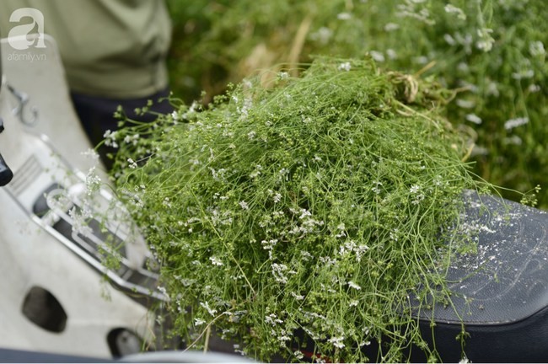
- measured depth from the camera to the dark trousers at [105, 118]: 1.99 metres
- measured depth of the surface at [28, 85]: 1.57 metres
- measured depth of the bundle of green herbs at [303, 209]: 1.25 metres
